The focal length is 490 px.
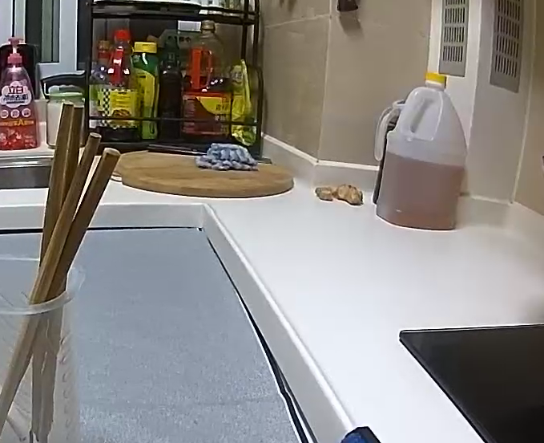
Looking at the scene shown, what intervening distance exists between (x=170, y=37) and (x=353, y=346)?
967mm

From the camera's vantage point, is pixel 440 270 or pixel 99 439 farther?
pixel 440 270

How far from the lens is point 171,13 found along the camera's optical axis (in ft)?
3.493

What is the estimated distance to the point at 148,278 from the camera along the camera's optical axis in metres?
0.556

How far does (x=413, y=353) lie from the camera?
1.266ft

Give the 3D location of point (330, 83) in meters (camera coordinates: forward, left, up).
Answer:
(0.850, -0.112, 0.244)

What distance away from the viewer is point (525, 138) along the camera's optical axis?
83.7cm

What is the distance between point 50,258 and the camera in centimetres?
18.5

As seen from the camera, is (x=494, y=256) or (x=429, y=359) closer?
(x=429, y=359)

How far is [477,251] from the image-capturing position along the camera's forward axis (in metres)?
0.705

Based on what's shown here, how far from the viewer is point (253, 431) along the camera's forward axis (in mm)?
339

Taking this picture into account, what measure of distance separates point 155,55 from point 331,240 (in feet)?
2.283

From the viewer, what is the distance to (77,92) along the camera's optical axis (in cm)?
111.8

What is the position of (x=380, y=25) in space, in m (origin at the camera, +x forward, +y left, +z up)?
(0.840, -0.213, 0.357)

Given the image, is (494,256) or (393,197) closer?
(494,256)

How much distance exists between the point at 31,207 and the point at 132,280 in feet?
0.752

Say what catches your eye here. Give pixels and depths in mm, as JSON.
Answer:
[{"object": "oil jug", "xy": [422, 161], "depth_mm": 741}, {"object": "round wooden board", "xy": [208, 175], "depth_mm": 843}, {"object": "white counter", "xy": [342, 274], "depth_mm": 534}]

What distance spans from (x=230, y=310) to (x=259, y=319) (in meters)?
0.052
